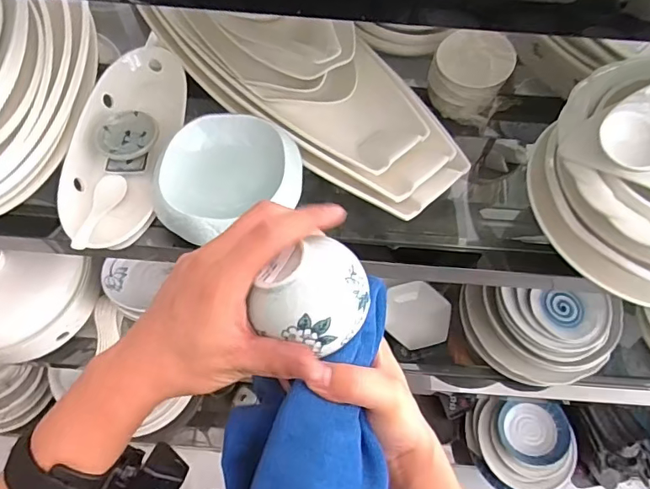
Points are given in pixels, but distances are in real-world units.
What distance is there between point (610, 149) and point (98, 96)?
672 millimetres

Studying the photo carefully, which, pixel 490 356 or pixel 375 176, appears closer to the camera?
pixel 375 176

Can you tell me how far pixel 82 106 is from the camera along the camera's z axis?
2.220 feet

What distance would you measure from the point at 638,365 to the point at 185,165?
1357 mm

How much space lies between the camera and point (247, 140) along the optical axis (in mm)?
605

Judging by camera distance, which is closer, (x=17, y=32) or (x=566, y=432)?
(x=17, y=32)

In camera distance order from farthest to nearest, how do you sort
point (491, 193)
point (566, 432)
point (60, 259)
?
point (491, 193) → point (566, 432) → point (60, 259)

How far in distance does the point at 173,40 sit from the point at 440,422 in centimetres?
114.8

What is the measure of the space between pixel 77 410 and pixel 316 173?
45.5 centimetres

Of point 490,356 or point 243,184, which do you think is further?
point 490,356

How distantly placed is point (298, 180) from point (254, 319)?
347 mm

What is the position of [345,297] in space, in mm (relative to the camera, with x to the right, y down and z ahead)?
(12, 31, 286)

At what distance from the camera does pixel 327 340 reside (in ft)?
0.944

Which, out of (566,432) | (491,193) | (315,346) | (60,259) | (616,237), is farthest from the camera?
(491,193)

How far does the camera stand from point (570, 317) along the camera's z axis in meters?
0.859

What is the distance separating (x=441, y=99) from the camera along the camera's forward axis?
0.756 m

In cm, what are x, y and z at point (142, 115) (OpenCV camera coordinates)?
(-26.0, -18.3, 68.7)

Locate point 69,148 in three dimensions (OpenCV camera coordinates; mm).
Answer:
(-348, -130, 655)

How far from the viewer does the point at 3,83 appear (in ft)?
1.884

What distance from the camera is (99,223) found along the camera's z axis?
0.618 metres

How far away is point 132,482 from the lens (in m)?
0.320

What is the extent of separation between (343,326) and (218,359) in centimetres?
7.8

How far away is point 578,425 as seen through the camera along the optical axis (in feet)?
4.160
